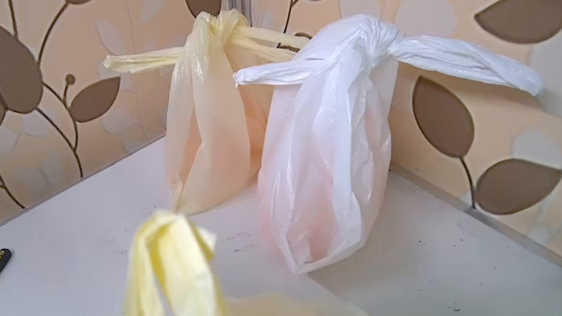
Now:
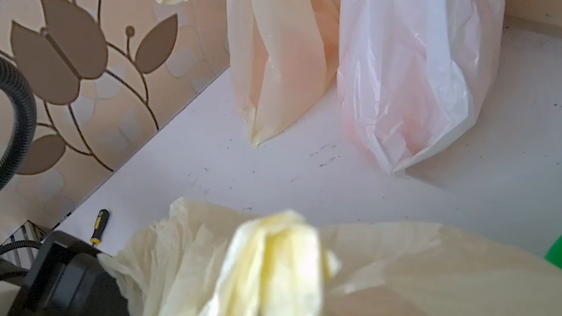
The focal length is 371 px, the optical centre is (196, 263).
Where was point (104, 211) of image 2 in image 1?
[6, 250]
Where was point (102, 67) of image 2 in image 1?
[34, 104]
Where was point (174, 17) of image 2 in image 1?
[116, 79]
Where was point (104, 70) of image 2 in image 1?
[35, 108]
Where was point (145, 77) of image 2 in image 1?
[78, 125]
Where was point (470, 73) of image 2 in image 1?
[363, 205]
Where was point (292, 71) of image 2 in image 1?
[220, 161]
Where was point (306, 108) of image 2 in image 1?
[228, 196]
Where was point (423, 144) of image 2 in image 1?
[323, 254]
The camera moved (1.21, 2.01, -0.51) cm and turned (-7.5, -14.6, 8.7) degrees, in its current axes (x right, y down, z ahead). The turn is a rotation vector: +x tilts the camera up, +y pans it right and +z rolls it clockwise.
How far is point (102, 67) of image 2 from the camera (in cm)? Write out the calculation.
In image 1: (34, 104)
Lens distortion: small, but non-square pixels can throw off triangulation
Depth ≈ 67.0 cm
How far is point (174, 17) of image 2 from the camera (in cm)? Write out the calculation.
In image 1: (116, 79)
Lens distortion: small, but non-square pixels can throw off triangulation
Depth ≈ 67.8 cm
